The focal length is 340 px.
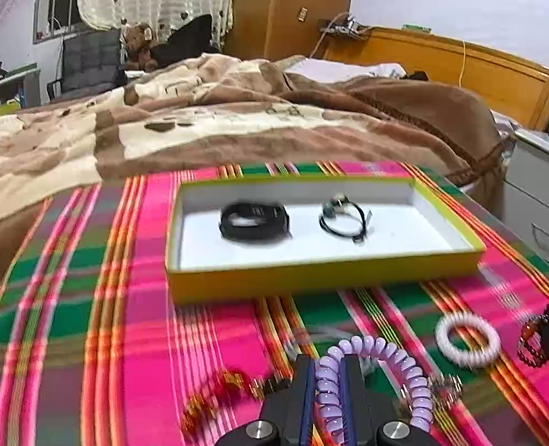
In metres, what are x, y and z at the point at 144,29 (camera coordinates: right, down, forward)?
(-0.962, -1.389, 1.973)

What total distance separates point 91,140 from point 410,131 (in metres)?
0.821

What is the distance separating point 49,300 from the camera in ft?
0.768

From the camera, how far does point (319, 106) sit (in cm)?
112.2

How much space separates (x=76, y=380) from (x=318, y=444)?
159 millimetres

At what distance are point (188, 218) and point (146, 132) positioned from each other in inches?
20.52

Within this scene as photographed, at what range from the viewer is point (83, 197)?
1.271 feet

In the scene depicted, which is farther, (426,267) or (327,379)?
(426,267)

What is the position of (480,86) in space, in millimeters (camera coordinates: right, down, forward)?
(827, -620, 1144)

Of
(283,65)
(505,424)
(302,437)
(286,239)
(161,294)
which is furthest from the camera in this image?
(283,65)

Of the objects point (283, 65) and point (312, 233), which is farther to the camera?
point (283, 65)

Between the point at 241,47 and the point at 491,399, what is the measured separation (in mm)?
2476

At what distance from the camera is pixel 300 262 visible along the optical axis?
23.8 centimetres

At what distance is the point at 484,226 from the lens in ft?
1.221

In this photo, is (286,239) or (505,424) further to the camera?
(286,239)

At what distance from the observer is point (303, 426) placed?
7.4 cm

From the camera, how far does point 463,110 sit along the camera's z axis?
32.50 inches

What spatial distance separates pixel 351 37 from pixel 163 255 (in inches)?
77.80

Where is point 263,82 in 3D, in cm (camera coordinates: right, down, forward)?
(-6.2, -56.6, 127.7)

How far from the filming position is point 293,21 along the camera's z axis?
1824 mm

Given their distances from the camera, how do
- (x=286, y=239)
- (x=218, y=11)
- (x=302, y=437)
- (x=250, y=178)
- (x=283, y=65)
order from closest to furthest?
1. (x=302, y=437)
2. (x=286, y=239)
3. (x=250, y=178)
4. (x=283, y=65)
5. (x=218, y=11)

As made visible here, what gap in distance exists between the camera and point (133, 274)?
0.879 feet

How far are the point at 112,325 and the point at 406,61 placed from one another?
68.44 inches
